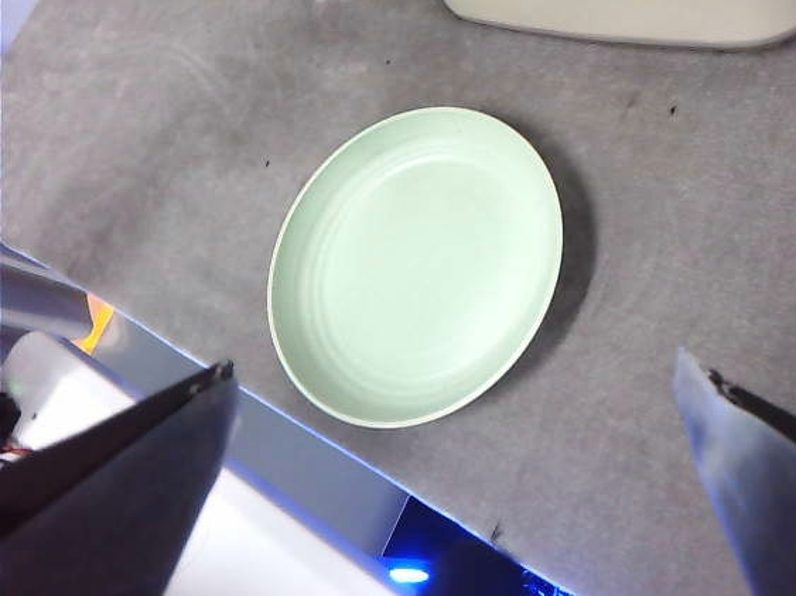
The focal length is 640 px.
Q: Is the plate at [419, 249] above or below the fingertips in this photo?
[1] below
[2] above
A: [2]
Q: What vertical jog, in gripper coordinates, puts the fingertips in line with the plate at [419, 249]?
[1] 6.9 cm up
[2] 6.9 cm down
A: [2]
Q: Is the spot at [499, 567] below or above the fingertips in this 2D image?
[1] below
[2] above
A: [1]
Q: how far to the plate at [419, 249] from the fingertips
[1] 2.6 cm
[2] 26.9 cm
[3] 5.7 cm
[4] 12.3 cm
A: [2]
